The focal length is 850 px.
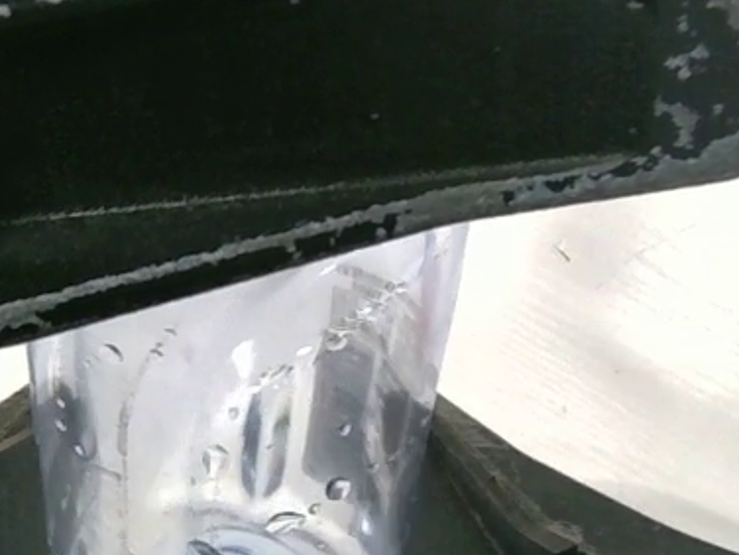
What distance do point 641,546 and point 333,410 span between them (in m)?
0.036

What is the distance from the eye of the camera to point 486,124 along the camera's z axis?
71 mm

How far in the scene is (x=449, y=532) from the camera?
4.25 inches

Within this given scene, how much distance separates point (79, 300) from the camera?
63 millimetres

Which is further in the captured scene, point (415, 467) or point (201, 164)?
point (415, 467)

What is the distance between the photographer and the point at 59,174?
0.068 meters

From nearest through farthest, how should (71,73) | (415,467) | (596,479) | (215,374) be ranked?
(71,73), (215,374), (415,467), (596,479)

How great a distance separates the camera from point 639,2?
0.223 feet

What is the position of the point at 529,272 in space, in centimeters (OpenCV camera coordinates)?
(6.3, -0.2, 35.8)

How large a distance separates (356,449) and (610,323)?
25.9cm

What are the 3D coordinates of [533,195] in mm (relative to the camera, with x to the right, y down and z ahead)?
(13, -7, 72)

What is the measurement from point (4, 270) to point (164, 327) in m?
0.027

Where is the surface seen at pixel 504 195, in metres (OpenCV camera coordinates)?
(0.011, -0.007, 0.072)

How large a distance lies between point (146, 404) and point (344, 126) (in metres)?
0.043

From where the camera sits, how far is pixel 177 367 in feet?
0.303

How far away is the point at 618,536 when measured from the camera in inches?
3.33

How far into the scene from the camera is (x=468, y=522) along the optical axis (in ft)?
0.324

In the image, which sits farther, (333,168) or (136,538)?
(136,538)

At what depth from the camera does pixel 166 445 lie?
0.096 m

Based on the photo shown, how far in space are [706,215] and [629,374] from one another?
0.218 feet

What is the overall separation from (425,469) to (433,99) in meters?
0.062

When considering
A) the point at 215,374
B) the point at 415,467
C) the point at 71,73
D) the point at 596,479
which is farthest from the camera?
the point at 596,479

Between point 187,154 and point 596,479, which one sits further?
point 596,479
